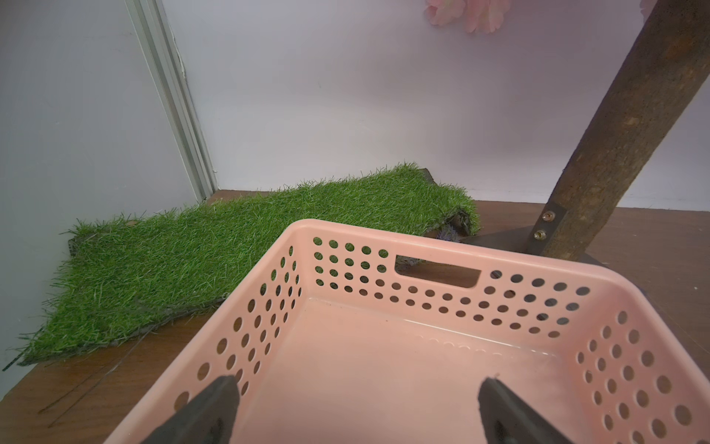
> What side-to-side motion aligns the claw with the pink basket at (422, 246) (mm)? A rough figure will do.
Right 58mm
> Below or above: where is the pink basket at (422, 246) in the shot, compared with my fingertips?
Above
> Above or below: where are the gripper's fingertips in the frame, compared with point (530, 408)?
Above
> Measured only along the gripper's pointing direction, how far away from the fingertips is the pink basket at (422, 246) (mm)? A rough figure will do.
123mm
